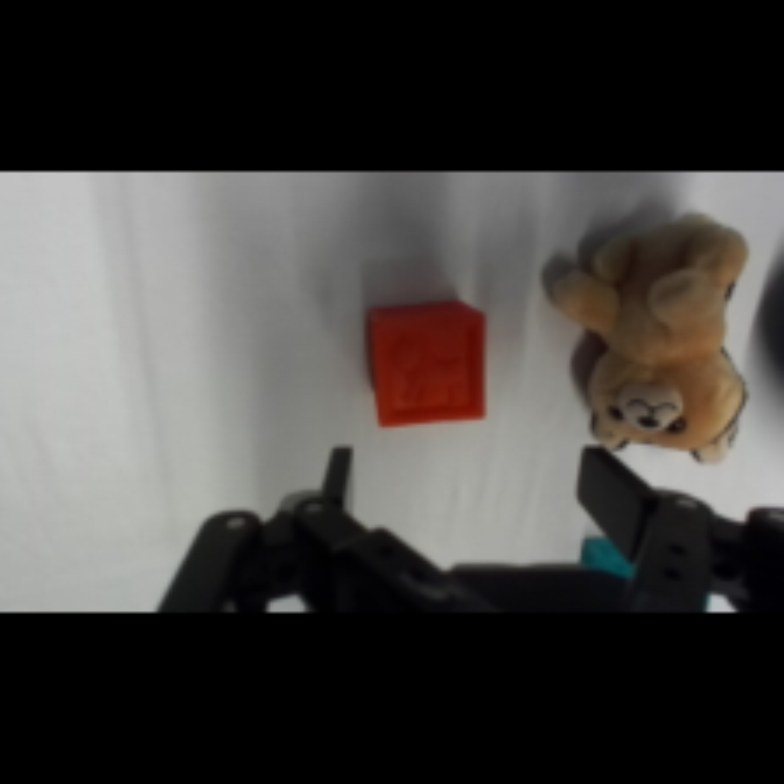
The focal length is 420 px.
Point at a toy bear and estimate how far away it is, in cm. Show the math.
Pixel: (659, 337)
Edges: (645, 232), (645, 442)
Size in pixels = 442 − 232 = 210 px
Real size ≈ 10.9 cm
Depth = focal length × real size ÷ size in pixels = 420 × 10.9 ÷ 210 = 21.8 cm
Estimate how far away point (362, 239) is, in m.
0.23
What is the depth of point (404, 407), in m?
0.21
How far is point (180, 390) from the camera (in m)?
0.25
